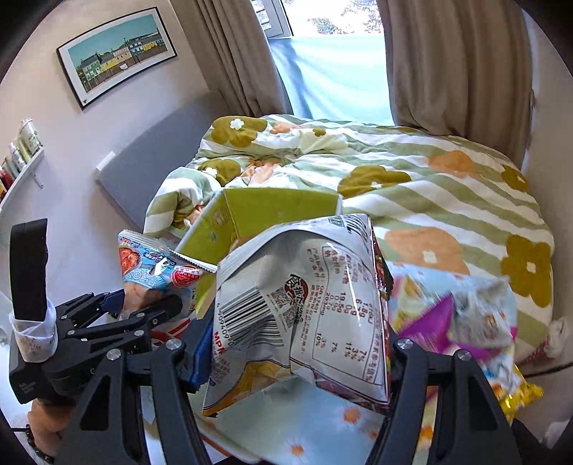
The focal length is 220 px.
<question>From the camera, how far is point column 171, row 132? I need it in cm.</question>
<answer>108.6 centimetres</answer>
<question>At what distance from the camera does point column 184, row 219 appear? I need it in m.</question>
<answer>0.809 metres</answer>
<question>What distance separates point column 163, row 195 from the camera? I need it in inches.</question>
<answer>28.9 inches</answer>
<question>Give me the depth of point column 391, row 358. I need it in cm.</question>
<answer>7.3 centimetres</answer>
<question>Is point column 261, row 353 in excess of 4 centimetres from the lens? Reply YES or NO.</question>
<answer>YES</answer>
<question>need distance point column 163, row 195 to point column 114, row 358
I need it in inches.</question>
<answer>32.2 inches</answer>
